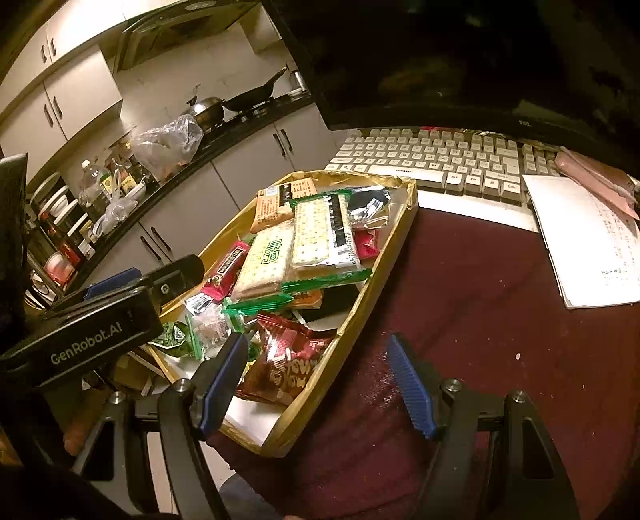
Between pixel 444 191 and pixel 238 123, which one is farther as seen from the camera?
pixel 238 123

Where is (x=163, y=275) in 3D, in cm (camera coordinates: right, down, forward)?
(-7.8, 0.2, 10.7)

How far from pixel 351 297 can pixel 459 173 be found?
0.204 meters

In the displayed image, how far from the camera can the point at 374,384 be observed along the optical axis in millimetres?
154

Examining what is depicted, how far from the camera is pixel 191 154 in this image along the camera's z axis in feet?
2.642

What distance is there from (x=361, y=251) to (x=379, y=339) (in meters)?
0.082

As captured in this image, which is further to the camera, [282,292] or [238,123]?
[238,123]

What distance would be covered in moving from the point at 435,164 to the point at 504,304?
0.643 feet

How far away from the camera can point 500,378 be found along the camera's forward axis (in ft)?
0.394

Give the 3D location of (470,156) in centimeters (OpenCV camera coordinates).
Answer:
(19.6, -14.6, 24.7)

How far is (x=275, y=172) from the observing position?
1.119 meters

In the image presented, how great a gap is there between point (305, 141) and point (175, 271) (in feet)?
4.193

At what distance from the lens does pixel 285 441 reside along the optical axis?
118mm

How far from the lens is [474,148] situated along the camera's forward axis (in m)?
0.250

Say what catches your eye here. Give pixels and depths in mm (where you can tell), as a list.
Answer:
- white keyboard (440, 159): 266 mm
- orange pack (272, 206): 252 mm
- gold-rimmed box lid (383, 275): 190 mm
- red-brown bag (284, 364): 135 mm
- notepad (591, 239)

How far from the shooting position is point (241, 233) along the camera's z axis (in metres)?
0.289

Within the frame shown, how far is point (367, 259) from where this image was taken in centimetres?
21.7
